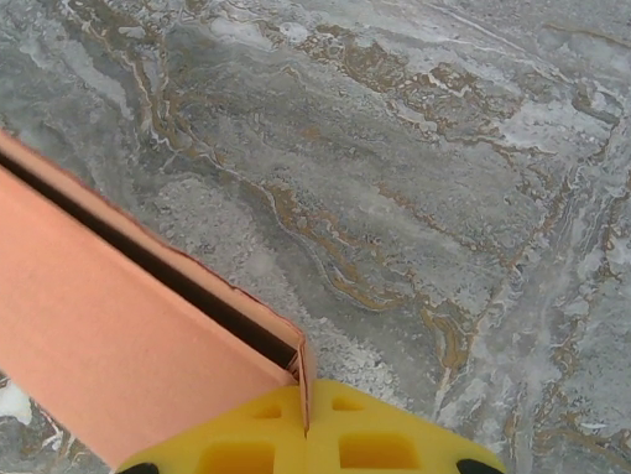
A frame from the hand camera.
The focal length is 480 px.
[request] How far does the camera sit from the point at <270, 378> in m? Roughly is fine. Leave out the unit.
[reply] 0.11
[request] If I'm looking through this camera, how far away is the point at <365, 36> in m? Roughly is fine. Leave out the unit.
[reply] 0.27
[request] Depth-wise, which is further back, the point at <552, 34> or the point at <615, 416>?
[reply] point at <552, 34>
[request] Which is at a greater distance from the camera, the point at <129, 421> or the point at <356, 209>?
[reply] point at <356, 209>
